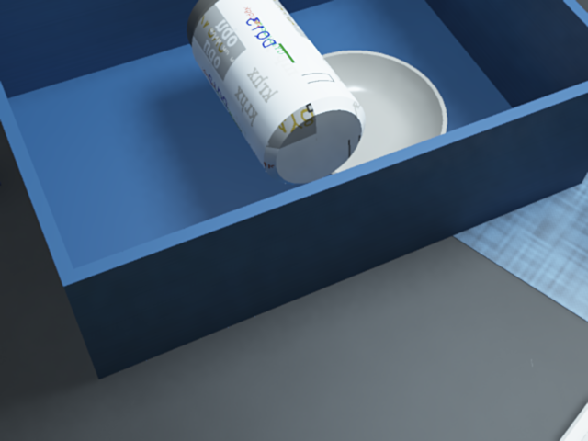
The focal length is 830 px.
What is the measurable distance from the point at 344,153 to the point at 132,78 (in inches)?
8.06

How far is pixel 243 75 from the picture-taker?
552mm

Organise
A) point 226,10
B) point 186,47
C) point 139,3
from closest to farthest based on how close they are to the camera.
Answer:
point 226,10 → point 139,3 → point 186,47

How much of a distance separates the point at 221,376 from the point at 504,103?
0.32 metres

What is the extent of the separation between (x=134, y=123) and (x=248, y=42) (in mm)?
131

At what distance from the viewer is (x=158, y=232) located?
58.7 centimetres

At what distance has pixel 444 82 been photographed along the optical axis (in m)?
0.68

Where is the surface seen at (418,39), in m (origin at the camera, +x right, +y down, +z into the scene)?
(0.106, -0.153, 0.707)

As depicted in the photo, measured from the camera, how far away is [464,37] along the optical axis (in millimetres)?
697

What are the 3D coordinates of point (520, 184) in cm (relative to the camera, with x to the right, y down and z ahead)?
(15.8, -2.5, 58.3)

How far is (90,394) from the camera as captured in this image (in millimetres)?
523

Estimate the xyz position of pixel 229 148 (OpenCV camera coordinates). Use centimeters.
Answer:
(-4.9, -5.5, 63.3)

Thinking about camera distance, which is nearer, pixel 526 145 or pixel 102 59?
pixel 526 145

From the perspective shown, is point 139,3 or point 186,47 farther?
point 186,47

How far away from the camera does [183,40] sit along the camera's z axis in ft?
2.25

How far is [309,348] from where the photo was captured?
54.7 cm

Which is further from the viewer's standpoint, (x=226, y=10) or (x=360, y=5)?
(x=360, y=5)

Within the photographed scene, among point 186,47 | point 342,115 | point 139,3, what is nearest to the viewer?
point 342,115

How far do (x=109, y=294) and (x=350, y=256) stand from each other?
17.0cm

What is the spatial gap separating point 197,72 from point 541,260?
30.6cm

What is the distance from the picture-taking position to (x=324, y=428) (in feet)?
1.70

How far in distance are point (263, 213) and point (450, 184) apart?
140 mm

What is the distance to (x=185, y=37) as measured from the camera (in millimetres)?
685
